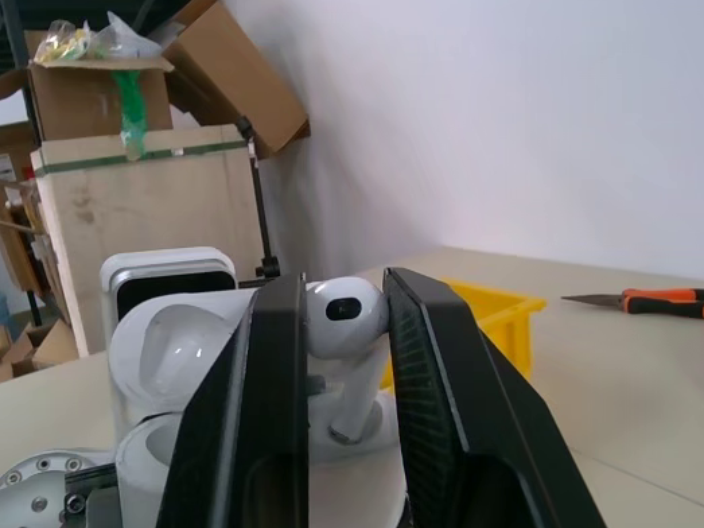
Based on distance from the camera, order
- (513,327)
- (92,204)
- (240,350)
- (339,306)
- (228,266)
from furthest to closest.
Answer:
(92,204) > (513,327) > (228,266) > (339,306) > (240,350)

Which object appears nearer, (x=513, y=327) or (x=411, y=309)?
(x=411, y=309)

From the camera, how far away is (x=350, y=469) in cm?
9.6

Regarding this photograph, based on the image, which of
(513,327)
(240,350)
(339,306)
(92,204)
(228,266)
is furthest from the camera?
(92,204)

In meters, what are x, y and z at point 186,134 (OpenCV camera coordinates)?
(-0.324, -0.256, 1.014)

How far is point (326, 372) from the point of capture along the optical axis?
0.095 m

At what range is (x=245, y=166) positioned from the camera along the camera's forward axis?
109.1 cm

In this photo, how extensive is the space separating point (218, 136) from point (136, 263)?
3.115 ft

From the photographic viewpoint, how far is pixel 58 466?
0.217 meters

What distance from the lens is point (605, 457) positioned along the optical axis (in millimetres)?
359

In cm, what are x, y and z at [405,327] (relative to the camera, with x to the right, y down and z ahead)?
(0.8, 1.0, 8.2)

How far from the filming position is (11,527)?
0.199m

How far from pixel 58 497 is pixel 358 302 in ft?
0.611

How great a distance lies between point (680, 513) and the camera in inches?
11.98

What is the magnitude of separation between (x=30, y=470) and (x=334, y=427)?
0.191 m

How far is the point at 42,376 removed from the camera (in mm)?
630

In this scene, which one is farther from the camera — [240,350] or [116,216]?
[116,216]

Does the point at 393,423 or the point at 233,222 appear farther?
the point at 233,222

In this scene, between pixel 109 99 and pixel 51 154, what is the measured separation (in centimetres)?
15.9

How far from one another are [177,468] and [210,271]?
0.381 ft

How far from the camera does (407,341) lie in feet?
0.262

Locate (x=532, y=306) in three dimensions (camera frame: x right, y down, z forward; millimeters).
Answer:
(146, 34, 441)

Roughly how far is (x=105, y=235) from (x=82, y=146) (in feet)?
0.541
